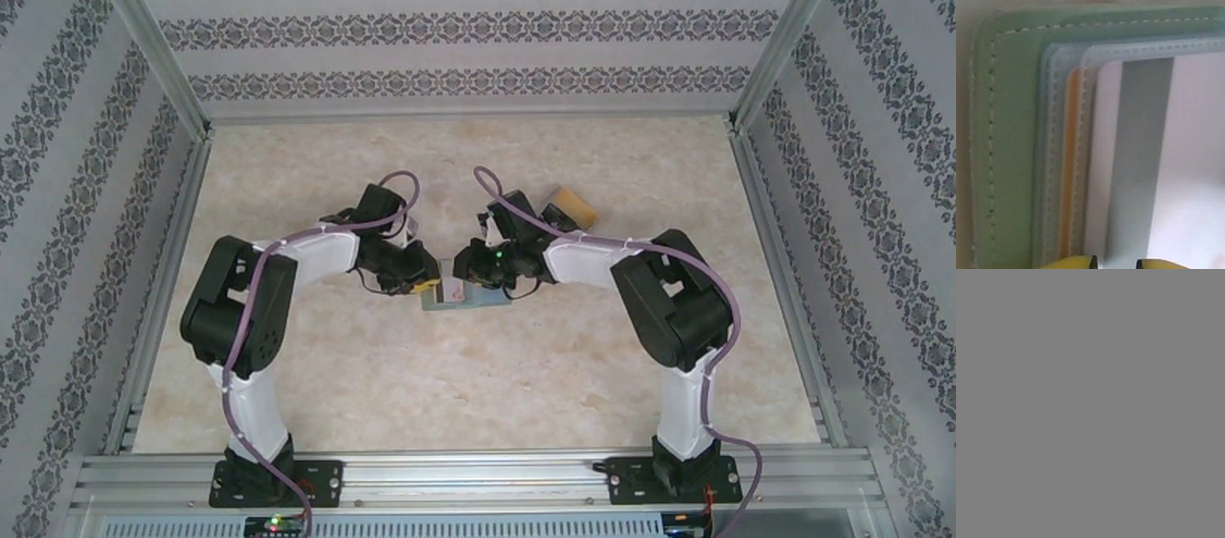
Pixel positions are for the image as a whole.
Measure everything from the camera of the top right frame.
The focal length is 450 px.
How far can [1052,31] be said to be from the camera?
76 millimetres

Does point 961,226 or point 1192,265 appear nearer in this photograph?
point 961,226

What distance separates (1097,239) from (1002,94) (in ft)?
0.124

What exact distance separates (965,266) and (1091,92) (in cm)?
4.6

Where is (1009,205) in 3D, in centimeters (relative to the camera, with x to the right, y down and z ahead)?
(-1.5, 1.3, 8.4)

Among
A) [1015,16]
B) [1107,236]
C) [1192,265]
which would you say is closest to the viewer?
[1015,16]

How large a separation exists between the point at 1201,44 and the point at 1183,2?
0.014 m

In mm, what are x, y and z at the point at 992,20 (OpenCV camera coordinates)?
(-15, -18, 71)

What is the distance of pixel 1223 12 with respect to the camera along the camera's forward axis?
100 millimetres

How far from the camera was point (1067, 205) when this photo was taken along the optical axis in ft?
0.289

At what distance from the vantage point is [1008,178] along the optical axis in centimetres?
8.1

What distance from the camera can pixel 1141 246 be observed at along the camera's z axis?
0.102 m

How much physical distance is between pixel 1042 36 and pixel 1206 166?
0.052 metres

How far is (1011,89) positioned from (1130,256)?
0.161 feet

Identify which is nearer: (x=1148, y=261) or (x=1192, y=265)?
(x=1148, y=261)

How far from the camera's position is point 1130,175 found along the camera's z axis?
9.1 centimetres

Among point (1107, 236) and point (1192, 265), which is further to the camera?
point (1192, 265)

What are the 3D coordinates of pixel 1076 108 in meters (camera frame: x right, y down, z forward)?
(-0.002, -0.005, 0.079)

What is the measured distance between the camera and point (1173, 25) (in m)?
0.091

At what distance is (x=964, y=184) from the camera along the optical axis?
8.6cm

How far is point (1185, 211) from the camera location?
0.107m

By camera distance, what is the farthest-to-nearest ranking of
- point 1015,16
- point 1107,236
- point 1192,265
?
point 1192,265, point 1107,236, point 1015,16
